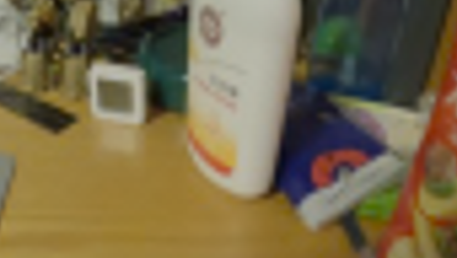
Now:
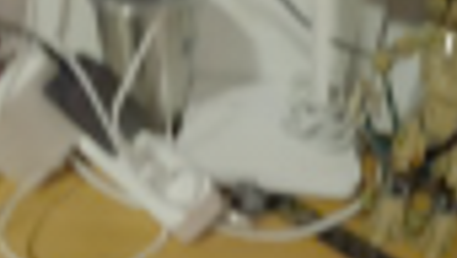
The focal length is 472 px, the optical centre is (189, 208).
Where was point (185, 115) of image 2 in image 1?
out of view
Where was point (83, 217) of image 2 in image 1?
out of view
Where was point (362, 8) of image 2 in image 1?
out of view
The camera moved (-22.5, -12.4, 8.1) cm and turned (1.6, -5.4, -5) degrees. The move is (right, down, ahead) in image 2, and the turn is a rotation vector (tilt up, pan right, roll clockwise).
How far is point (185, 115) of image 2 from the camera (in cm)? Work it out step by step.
In image 1: out of view, so can't triangulate
Depth by eye ≈ 38.4 cm
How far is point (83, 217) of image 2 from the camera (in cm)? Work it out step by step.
In image 1: out of view, so can't triangulate
Depth by eye ≈ 33.2 cm
